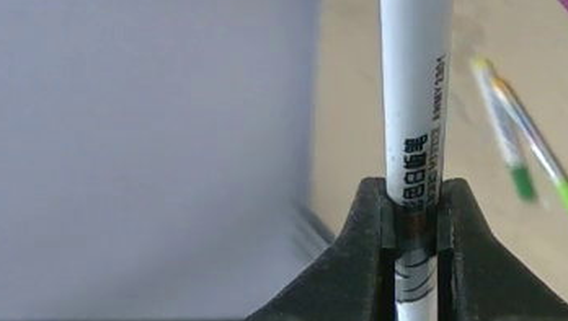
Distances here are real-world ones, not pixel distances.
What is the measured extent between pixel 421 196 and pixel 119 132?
75.5 cm

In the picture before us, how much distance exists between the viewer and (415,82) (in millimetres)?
102

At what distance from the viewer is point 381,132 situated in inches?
29.66

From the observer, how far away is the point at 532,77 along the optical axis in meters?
0.518

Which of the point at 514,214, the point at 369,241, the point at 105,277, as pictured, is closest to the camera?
the point at 369,241

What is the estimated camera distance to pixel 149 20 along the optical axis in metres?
0.801

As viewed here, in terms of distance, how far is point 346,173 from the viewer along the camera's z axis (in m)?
0.845

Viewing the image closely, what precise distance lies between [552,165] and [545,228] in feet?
0.181

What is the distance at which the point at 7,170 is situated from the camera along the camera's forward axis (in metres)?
0.823

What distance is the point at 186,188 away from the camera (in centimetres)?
90.6

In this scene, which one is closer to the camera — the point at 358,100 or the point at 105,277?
the point at 358,100

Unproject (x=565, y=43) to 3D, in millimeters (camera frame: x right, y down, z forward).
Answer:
(203, -85, 480)

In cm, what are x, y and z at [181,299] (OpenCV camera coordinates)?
(-12.6, 17.9, 97.3)

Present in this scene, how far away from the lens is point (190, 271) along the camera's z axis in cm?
95.8

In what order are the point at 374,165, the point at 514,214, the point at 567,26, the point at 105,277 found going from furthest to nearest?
the point at 105,277
the point at 374,165
the point at 514,214
the point at 567,26

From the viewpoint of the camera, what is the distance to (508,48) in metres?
0.538

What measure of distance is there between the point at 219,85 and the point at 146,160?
122mm

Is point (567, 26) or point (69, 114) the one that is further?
point (69, 114)

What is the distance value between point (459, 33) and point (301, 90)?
330 millimetres

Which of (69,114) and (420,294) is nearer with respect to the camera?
(420,294)

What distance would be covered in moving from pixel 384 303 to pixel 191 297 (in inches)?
36.19

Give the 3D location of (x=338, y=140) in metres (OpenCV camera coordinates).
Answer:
(0.068, -0.024, 0.850)

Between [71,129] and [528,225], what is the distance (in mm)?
512
